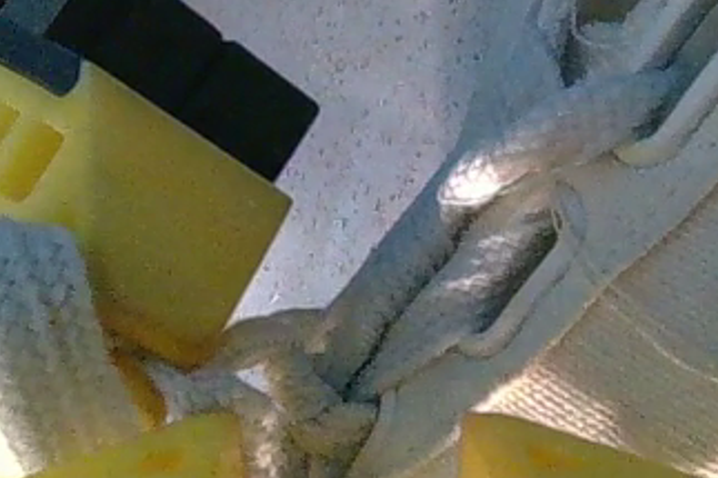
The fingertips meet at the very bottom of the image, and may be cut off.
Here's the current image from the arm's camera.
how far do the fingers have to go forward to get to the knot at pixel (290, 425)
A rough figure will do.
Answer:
about 1 centimeter
